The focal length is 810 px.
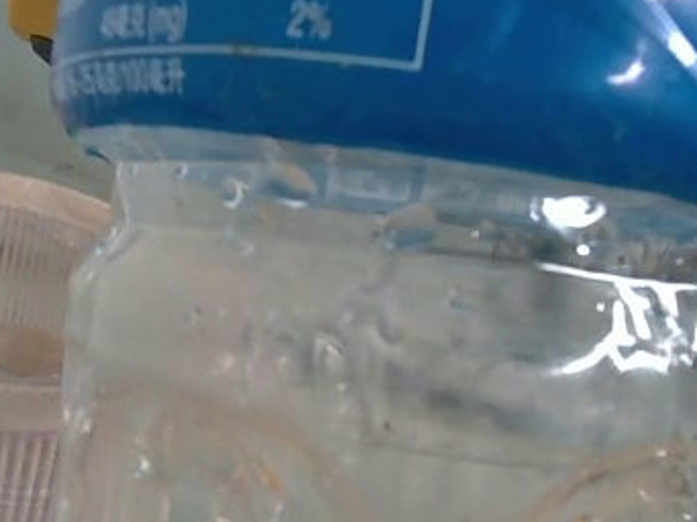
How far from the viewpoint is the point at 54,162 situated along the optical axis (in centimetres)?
72.3

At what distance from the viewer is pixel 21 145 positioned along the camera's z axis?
72.2 cm

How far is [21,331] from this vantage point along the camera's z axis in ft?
1.825

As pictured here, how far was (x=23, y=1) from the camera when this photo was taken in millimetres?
94

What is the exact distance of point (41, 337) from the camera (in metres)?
0.555

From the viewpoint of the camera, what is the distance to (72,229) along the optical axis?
21.20 inches

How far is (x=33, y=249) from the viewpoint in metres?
0.542

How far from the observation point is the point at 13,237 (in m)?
0.539
